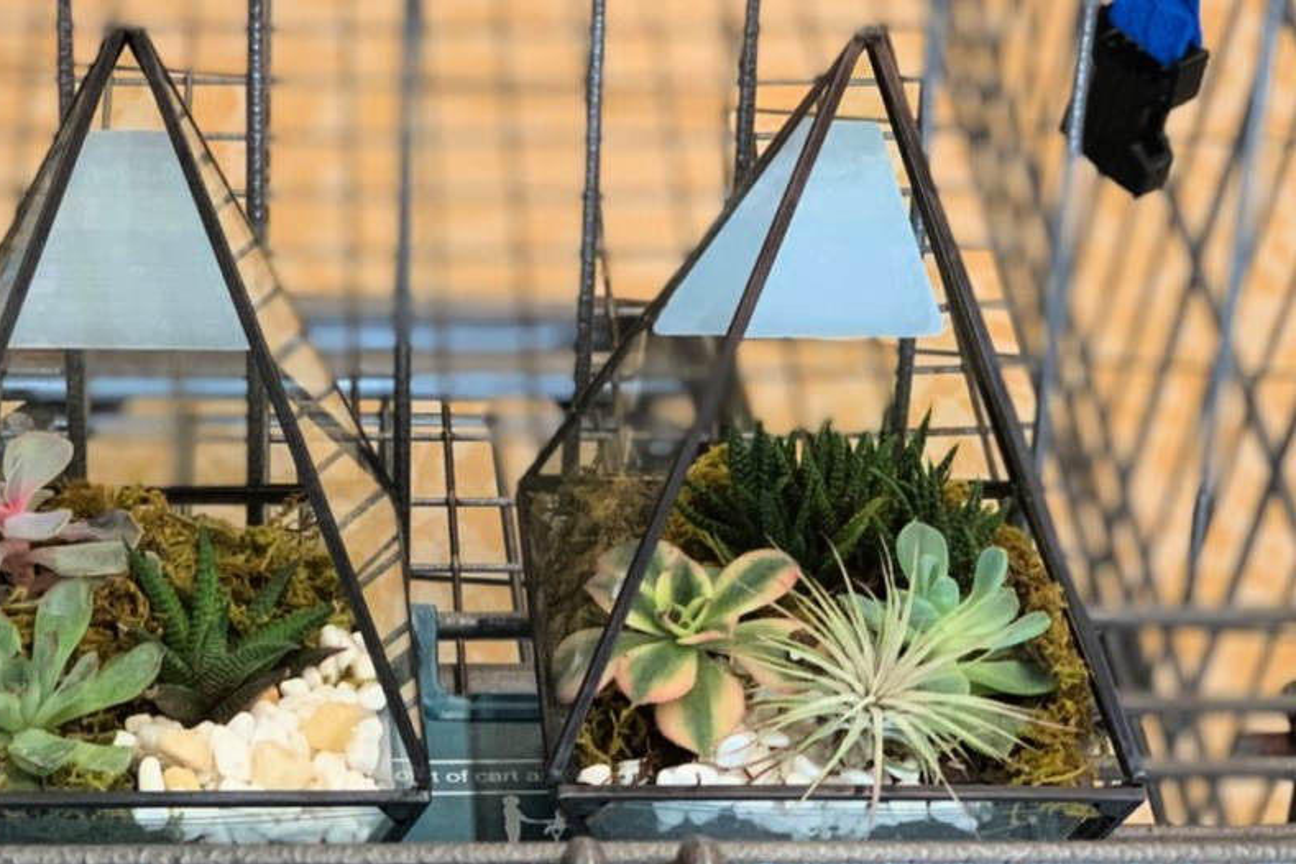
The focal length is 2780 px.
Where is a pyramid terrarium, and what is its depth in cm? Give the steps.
Position in the image: (132, 536)
Edges: (132, 30), (132, 838)
Span in pixels = 838 − 30 = 808 px
Physical span ≈ 22.9 cm
Depth = focal length × physical span ÷ span in pixels = 2780 × 22.9 ÷ 808 = 78.8 cm
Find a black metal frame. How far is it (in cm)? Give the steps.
Position in the image: (707, 413)
Edges: (820, 790), (868, 28)
Span in pixels = √((868 − 820)² + (790 − 28)²) = 764 px
Physical span ≈ 21.5 cm
Depth = focal length × physical span ÷ span in pixels = 2780 × 21.5 ÷ 764 = 78.2 cm
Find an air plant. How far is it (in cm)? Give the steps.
Position in the image: (902, 674)
Edges: (754, 703), (1047, 623)
Span in pixels = √((1047 − 754)² + (703 − 623)²) = 304 px
Physical span ≈ 8.6 cm
Depth = focal length × physical span ÷ span in pixels = 2780 × 8.6 ÷ 304 = 78.6 cm
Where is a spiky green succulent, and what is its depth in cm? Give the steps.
Position in the image: (827, 500)
Edges: (679, 496), (1002, 518)
Span in pixels = √((1002 − 679)² + (518 − 496)²) = 324 px
Physical span ≈ 9.8 cm
Depth = focal length × physical span ÷ span in pixels = 2780 × 9.8 ÷ 324 = 84.1 cm
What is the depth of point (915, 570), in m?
0.805
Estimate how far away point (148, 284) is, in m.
0.783
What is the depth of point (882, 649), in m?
0.791
